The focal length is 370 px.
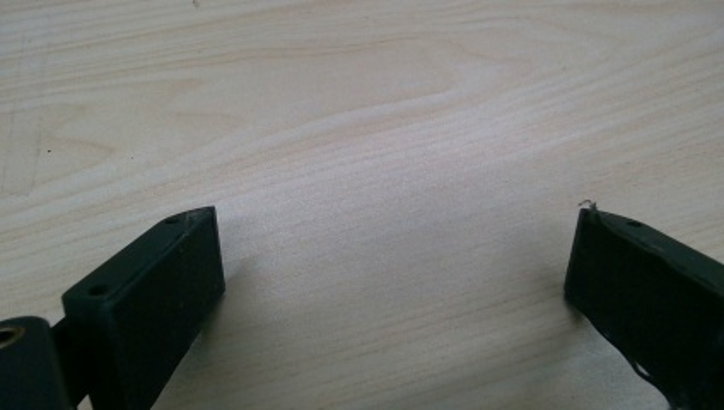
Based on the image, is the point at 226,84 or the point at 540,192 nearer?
the point at 540,192

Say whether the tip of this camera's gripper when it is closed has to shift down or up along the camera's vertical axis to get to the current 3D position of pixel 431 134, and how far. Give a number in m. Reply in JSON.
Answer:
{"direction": "up", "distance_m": 0.031}

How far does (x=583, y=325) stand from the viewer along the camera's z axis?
94 mm

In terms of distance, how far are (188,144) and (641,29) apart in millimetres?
175

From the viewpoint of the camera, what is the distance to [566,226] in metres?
0.11

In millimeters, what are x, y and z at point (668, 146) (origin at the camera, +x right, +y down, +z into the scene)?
(100, -19, 120)

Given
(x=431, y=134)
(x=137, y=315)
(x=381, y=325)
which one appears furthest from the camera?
(x=431, y=134)

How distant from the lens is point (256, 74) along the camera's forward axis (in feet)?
0.44

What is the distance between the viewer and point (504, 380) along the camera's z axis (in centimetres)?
9.0

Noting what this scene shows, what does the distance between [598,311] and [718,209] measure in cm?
6.6

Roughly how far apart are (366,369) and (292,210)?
0.05 m

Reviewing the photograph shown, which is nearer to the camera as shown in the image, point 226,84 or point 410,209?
point 410,209

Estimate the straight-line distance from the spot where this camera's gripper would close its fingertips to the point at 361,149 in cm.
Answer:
2.8

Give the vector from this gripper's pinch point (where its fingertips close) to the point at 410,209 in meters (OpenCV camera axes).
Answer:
(0.005, -0.006, -0.003)

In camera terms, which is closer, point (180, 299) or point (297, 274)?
point (180, 299)

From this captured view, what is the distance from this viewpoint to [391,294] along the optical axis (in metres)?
0.10

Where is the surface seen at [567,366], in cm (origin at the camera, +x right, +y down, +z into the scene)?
(5.1, 4.0, 9.2)

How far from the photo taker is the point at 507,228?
108mm

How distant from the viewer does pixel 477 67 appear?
0.446ft

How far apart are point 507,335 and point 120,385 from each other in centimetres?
8.4

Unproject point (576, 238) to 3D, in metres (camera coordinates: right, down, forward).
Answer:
(0.049, 0.008, 0.085)

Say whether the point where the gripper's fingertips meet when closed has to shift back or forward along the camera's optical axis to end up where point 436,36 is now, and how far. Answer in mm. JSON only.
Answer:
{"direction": "forward", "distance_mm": 30}

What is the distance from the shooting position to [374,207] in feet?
0.36

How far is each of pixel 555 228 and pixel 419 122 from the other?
0.177 ft

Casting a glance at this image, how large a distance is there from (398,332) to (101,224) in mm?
92

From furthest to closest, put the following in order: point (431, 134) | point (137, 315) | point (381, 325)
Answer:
point (431, 134) → point (381, 325) → point (137, 315)

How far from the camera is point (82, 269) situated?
0.10m
